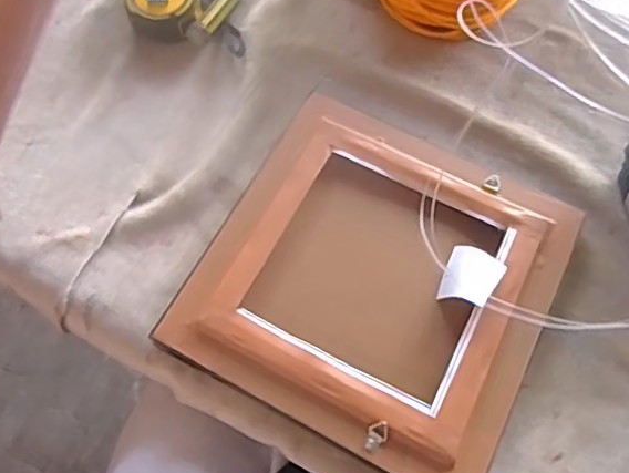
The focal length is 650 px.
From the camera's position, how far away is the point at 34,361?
1.210m

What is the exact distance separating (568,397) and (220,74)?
39.2 cm

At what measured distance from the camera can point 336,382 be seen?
45.8 cm

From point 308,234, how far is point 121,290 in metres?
0.152

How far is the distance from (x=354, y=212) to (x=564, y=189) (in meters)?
0.181

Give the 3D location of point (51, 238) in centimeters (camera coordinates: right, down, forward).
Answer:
(-21.1, 0.2, 51.5)

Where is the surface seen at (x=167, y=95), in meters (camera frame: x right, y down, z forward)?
(-0.132, -0.126, 0.573)

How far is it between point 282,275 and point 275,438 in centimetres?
11.7

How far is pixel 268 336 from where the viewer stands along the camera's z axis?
0.466 metres

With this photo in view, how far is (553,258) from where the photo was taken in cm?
50.4

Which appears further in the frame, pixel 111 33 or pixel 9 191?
pixel 111 33

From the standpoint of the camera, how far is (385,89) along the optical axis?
57.6 cm

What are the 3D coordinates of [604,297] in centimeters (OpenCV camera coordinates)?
(22.6, 4.7, 51.3)

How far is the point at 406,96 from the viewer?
1.887 feet

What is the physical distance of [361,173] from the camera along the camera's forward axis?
52.4 cm

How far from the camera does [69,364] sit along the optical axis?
118.2 centimetres

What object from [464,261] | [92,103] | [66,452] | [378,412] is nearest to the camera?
[378,412]

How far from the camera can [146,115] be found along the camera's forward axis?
0.564 meters

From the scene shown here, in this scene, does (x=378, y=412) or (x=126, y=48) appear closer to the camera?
(x=378, y=412)

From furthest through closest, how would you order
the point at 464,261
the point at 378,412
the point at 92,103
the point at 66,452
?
the point at 66,452 → the point at 92,103 → the point at 464,261 → the point at 378,412

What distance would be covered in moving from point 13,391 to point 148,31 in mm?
881

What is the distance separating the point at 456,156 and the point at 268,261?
0.630ft

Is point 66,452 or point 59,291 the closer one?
point 59,291
